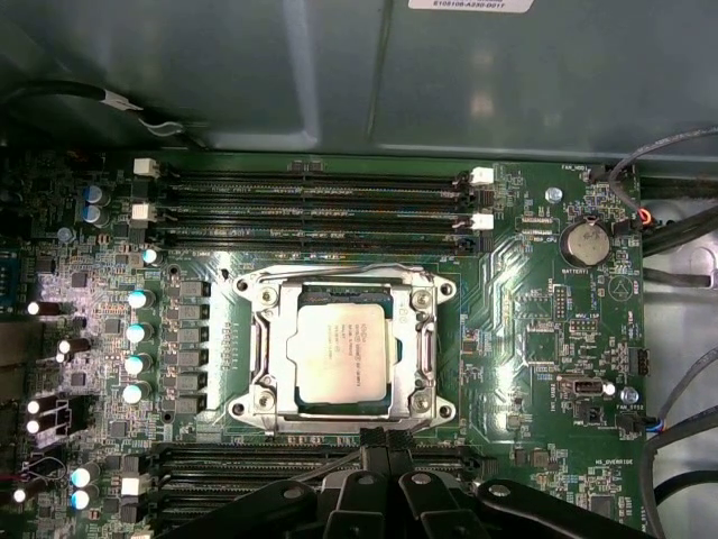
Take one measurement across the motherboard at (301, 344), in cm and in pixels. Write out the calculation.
Real size ≈ 28.3 cm
Opposite edges: (24, 344), (643, 344)
Apparent size = 643 - 24 = 619 px
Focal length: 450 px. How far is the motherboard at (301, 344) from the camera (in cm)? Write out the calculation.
Depth = focal length × real size / apparent size = 450 × 28.3 / 619 = 20.6 cm
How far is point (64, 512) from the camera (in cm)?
19.5
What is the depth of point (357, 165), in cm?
20.9
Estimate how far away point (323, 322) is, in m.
0.196
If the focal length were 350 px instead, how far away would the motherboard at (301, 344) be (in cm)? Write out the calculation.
Depth = focal length × real size / apparent size = 350 × 28.3 / 619 = 16.0 cm
